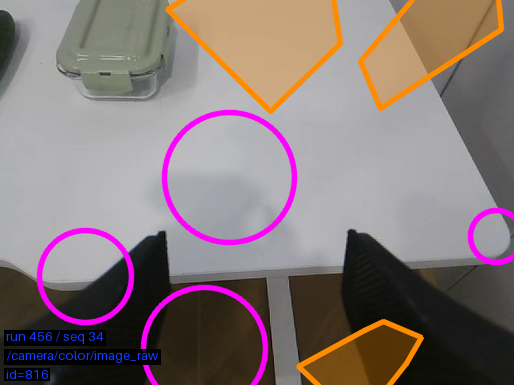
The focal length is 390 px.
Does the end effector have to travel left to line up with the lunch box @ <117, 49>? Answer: yes
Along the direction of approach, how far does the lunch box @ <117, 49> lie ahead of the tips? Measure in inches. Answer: around 11.9 inches
